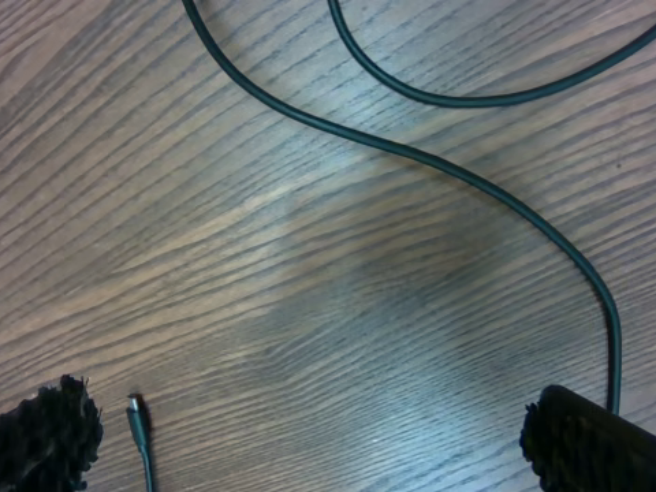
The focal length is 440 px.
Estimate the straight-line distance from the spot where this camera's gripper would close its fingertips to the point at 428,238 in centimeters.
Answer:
13.0

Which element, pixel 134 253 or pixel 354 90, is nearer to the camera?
pixel 354 90

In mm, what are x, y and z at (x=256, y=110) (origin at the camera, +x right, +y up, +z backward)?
(-34, 65, -210)

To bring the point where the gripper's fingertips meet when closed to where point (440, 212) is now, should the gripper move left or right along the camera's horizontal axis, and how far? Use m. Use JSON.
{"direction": "right", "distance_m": 0.054}

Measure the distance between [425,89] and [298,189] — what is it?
0.074 meters

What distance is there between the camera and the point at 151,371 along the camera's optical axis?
0.245m

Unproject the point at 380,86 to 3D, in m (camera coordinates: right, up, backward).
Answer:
(0.024, 0.072, -0.200)

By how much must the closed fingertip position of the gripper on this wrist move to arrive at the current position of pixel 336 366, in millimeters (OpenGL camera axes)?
(6, -28, -134)

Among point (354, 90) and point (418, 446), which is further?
point (418, 446)

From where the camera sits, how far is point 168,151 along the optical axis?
0.220 meters

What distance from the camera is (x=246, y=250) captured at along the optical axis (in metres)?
0.224

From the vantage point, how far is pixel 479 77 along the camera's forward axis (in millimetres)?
193

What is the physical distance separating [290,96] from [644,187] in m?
0.162

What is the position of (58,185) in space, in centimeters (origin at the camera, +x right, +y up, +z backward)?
(-14.3, 3.2, -23.2)

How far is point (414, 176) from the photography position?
0.206 m

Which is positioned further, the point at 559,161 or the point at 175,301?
the point at 175,301

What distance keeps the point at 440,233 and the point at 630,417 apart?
0.419ft

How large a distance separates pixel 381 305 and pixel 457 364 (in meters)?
0.047

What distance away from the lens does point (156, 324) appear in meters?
0.239

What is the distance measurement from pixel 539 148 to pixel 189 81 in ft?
0.540

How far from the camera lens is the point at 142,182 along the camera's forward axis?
22.5 centimetres

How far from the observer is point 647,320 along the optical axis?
0.663 feet

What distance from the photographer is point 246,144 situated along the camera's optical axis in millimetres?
214

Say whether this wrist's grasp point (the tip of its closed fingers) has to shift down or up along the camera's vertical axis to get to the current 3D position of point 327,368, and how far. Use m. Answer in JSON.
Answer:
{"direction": "down", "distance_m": 0.029}

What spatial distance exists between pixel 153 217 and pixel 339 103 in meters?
0.111
